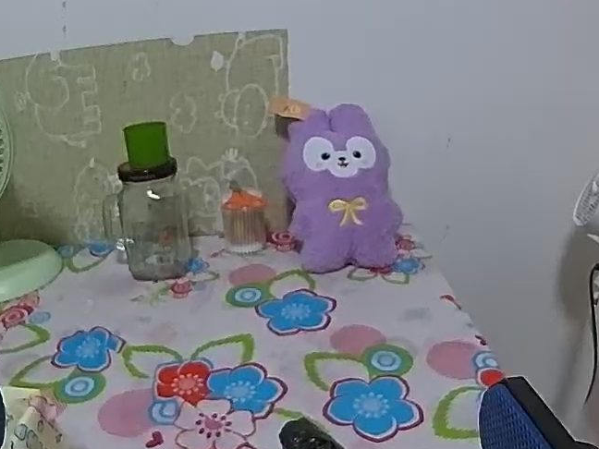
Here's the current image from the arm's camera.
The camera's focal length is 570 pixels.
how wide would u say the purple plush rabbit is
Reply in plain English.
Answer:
11.9 cm wide.
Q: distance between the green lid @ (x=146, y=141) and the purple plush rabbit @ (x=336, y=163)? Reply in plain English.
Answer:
I'd say 22.9 cm.
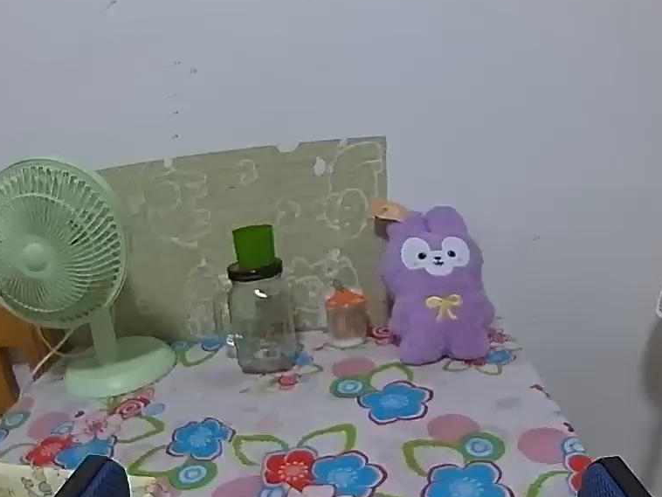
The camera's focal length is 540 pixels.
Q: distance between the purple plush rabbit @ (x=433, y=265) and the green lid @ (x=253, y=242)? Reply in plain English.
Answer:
I'd say 23.0 cm.
